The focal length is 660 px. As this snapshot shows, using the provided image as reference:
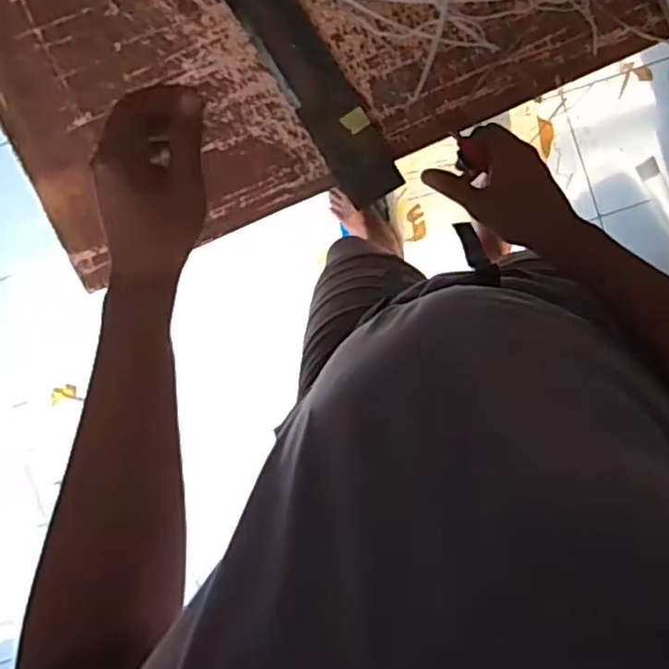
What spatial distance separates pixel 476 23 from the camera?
58.7 centimetres

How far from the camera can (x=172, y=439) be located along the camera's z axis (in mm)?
543

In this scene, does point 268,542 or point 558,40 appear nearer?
point 268,542

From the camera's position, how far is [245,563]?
0.335 meters

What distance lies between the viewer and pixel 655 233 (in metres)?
1.425

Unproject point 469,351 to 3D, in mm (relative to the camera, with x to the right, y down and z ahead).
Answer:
(83, 7, 397)

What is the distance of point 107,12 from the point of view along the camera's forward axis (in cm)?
65.4

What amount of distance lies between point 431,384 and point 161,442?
0.788 feet

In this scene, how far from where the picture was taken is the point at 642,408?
1.281ft

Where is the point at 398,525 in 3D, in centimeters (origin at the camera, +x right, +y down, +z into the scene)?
(3.1, 7.5, 30.1)

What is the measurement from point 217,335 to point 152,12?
0.962 meters

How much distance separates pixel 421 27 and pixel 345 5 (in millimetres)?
78

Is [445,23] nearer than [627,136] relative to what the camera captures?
Yes

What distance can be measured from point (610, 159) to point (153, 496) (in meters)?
1.263

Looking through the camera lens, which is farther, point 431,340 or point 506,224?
point 506,224

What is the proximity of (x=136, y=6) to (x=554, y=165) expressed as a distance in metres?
1.084

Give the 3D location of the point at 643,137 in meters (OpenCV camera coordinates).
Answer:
(0.713, -0.451, 1.366)

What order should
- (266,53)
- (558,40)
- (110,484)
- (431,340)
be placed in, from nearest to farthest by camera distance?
(431,340), (110,484), (558,40), (266,53)

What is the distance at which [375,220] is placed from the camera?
4.926 ft

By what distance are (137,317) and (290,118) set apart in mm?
262

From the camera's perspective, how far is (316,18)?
616 millimetres

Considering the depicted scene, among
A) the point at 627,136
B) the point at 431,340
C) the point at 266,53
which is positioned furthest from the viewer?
the point at 627,136

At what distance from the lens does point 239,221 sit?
0.696 metres
